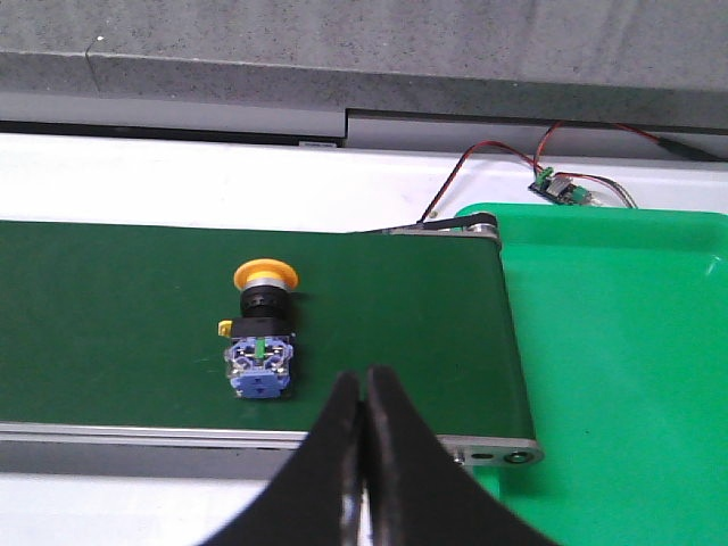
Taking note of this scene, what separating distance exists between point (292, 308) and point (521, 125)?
327 millimetres

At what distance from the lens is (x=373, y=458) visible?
8.9 centimetres

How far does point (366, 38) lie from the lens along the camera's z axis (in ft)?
1.742

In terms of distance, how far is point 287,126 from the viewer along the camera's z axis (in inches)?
22.24

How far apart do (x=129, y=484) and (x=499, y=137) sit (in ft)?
1.443

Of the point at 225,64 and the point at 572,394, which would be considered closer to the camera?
the point at 572,394

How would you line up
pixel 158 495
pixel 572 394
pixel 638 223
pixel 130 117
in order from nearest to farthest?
pixel 158 495 → pixel 572 394 → pixel 638 223 → pixel 130 117

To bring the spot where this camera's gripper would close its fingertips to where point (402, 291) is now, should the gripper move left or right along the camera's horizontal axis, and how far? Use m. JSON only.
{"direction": "right", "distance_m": 0.024}

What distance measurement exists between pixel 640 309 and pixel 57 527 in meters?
0.428

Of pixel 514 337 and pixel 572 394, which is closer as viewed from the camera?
pixel 514 337

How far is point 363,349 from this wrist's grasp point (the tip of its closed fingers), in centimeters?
21.9

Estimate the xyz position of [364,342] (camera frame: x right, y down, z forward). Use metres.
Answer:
(0.003, 0.050, 0.338)

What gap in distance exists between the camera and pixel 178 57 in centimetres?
49.2

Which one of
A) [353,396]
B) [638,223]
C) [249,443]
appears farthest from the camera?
[638,223]

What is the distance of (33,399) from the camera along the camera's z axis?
30.5 cm

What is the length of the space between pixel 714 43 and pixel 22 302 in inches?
25.15

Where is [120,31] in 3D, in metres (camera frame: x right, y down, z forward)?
(-0.220, -0.209, 0.518)

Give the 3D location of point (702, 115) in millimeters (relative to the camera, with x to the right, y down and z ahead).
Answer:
(310, -131, 513)

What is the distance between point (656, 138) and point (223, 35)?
0.433m

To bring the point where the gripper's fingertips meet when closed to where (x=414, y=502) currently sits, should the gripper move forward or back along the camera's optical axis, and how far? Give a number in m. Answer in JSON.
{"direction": "back", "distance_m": 0.049}

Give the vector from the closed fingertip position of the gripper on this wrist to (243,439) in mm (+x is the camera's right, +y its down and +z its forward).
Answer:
(-65, 64, 182)

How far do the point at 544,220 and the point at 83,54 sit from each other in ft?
1.378

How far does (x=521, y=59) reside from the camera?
516 millimetres

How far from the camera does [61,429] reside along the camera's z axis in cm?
29.8

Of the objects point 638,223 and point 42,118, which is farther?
point 42,118

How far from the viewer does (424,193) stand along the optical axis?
0.528 meters

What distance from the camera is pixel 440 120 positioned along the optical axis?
1.808ft
